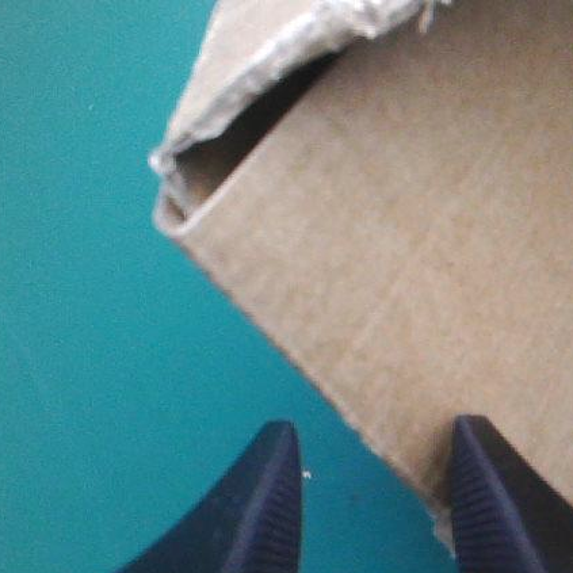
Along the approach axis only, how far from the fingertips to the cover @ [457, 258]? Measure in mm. Estimated 28 millimeters.
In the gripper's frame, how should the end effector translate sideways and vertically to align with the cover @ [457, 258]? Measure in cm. Go 1.6 centimeters right and 3.1 centimeters up.
